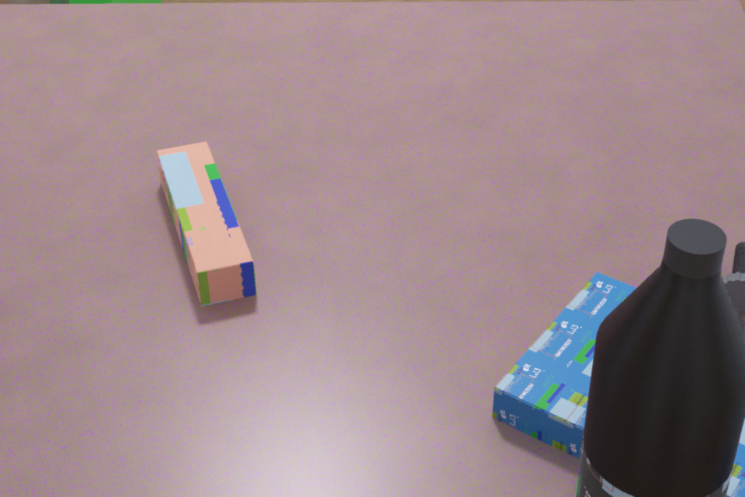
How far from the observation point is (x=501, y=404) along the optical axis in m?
0.965

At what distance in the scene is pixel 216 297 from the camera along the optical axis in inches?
42.72

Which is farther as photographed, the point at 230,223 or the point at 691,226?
the point at 230,223

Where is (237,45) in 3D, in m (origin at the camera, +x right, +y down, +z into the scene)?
(-0.154, -0.231, 1.442)

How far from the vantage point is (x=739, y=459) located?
90.1 cm

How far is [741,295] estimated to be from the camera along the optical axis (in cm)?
105.6

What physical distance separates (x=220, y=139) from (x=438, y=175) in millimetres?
230

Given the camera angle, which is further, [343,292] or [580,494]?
[343,292]

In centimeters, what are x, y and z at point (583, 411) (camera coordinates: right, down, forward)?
(15.7, 12.1, 94.0)

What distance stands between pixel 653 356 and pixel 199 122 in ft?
2.467

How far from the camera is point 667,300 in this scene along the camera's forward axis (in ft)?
2.165

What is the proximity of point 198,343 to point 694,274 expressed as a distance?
0.512m

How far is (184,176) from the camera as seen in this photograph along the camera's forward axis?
1.173 m

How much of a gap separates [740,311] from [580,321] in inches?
5.95

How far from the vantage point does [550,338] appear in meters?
1.002

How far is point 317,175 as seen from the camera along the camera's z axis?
1239 mm

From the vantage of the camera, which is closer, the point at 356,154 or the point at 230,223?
the point at 230,223
